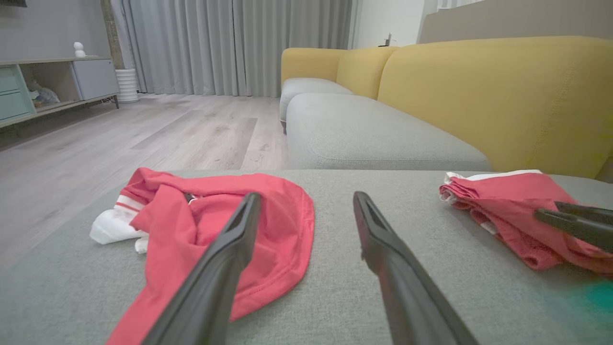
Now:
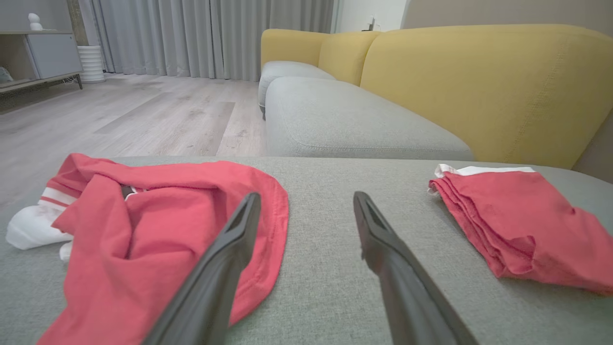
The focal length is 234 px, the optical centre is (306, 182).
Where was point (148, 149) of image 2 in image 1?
[179, 163]
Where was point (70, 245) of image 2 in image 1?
[145, 239]
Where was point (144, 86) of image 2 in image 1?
[174, 104]
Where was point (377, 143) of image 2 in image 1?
[393, 156]
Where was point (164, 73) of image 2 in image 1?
[192, 92]
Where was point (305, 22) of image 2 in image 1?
[323, 40]
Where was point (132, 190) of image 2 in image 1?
[192, 197]
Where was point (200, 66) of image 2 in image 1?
[225, 85]
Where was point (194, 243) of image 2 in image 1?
hidden
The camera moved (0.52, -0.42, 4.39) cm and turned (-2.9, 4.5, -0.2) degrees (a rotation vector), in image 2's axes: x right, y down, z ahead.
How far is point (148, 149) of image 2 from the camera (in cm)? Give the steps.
Match in image 1: (179, 163)
Lens distortion: small
Without the rotation = (179, 163) rotated by (2.9, -4.5, 0.2) degrees = (153, 149)
Shift in x = 153 - 148 = 5 px, too small to triangulate
Depth ~ 118.3 cm
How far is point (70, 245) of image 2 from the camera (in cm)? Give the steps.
Match in image 1: (145, 239)
Lens distortion: too large to triangulate
Depth ~ 18.3 cm
